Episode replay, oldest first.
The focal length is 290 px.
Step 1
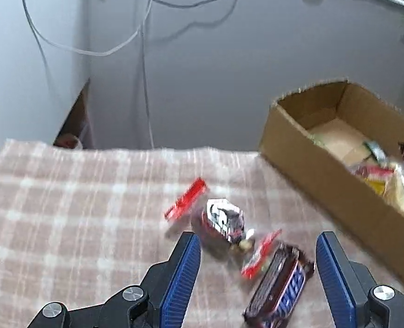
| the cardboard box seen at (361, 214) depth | 213mm |
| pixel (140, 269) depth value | 202mm |
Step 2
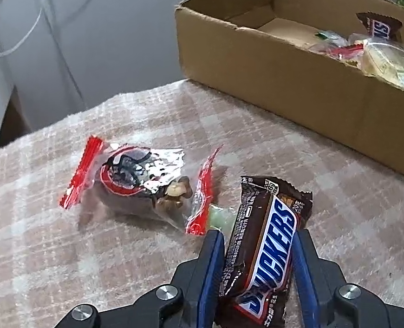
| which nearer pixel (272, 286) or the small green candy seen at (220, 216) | pixel (272, 286) |
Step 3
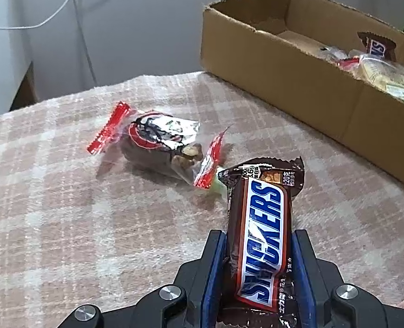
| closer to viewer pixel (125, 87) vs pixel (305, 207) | pixel (305, 207) |
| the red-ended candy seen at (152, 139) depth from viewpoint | 163mm |
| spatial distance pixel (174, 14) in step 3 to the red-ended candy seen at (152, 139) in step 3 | 524mm |
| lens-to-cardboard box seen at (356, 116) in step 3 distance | 172mm |
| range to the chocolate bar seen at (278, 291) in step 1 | 171mm |
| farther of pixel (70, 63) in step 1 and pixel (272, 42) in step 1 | pixel (272, 42) in step 1 |
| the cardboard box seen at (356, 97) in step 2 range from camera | 136mm |
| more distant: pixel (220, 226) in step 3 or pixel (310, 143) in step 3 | pixel (310, 143) in step 3 |
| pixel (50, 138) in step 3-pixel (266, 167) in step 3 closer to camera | pixel (266, 167) in step 3 |
